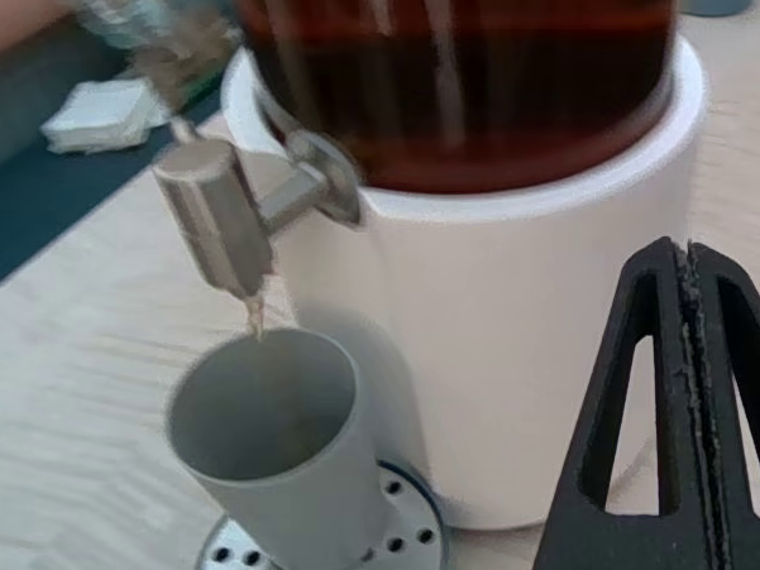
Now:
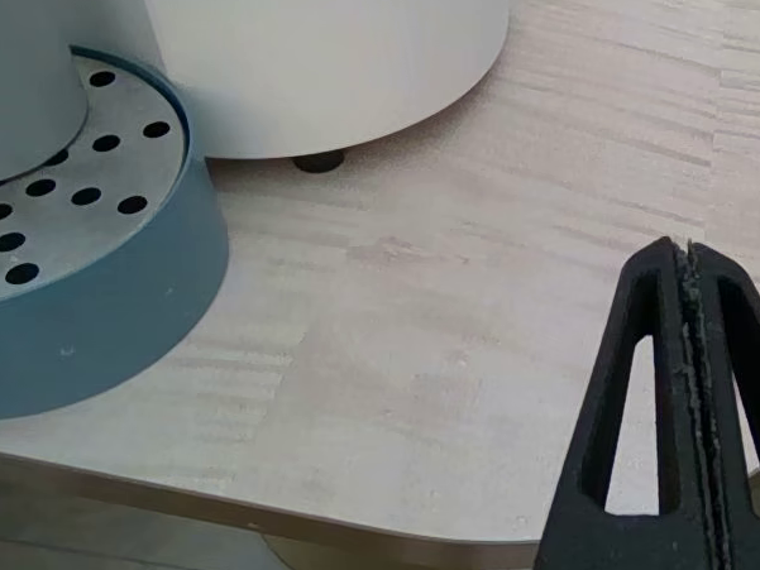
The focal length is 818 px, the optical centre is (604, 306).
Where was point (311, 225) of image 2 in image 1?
out of view
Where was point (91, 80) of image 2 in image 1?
[388, 489]
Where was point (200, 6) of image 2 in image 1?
[461, 462]
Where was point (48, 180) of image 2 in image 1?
out of view
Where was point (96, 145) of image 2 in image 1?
[390, 547]
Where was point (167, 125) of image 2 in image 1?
[431, 532]
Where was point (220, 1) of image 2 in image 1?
[473, 460]
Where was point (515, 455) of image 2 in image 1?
out of view
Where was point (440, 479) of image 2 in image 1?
out of view
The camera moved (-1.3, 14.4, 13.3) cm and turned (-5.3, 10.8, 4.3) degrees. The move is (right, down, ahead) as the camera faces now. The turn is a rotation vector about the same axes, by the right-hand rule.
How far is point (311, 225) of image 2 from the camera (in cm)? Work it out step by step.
Match in image 1: out of view, so can't triangulate
Estimated depth ≈ 30.9 cm
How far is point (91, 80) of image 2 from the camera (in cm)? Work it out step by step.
Match in image 1: (388, 489)
Lens distortion: small
With the camera's turn undone = (388, 489) rotated by (5.3, -10.8, -4.3) degrees = (231, 443)
Shift in y = 443 − 80 = 363 px
Pixels from centre = 443 − 306 = 137 px
Depth = (focal length × move down − pixels from centre × move ahead) ÷ shift = (818 × 14.4 − 137 × 13.3) ÷ 363 = (11779.2 − 1822.1) ÷ 363 = 9957.1 ÷ 363 = 27.4 cm
